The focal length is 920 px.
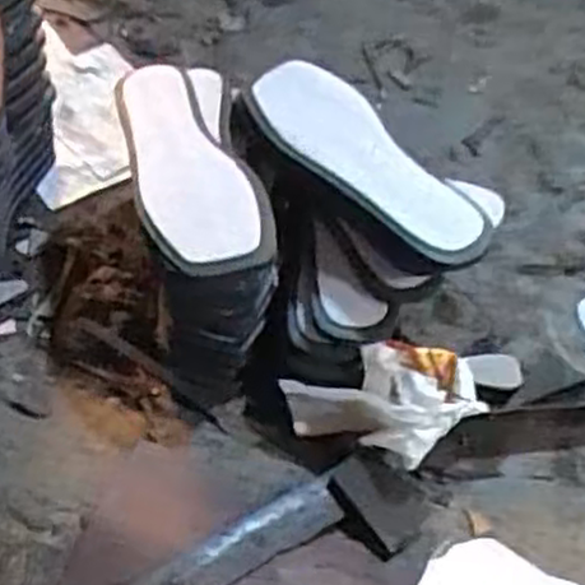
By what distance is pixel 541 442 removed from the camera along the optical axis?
2.544ft

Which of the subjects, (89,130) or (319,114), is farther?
(89,130)

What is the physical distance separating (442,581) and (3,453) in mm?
328

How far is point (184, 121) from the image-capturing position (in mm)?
794

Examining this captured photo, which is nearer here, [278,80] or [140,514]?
[140,514]

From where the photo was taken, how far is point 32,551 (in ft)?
2.04

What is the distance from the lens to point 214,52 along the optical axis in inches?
43.12

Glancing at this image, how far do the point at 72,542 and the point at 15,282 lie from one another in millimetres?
297

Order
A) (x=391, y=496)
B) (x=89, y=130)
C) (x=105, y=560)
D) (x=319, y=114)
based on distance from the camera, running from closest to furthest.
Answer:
(x=105, y=560), (x=391, y=496), (x=319, y=114), (x=89, y=130)

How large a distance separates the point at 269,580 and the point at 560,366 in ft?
1.12

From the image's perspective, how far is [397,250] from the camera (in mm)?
722

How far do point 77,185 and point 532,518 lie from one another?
1.740ft

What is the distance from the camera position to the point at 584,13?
3.627 feet

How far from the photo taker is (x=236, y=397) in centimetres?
78.0

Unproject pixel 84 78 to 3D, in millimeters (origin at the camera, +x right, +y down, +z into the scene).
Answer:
(-228, -235, 1010)

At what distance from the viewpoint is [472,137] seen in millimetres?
993

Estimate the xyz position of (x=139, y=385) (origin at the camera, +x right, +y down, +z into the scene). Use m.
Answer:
(-0.128, 0.078, 0.767)

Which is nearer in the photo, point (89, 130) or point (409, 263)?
point (409, 263)

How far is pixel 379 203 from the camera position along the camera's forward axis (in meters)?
0.72

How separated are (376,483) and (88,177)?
44.0 centimetres

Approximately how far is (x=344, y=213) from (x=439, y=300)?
153mm

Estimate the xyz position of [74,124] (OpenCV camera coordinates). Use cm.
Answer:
(-23.2, -17.9, 97.9)

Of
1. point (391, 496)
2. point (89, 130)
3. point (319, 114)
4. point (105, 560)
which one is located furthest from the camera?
point (89, 130)
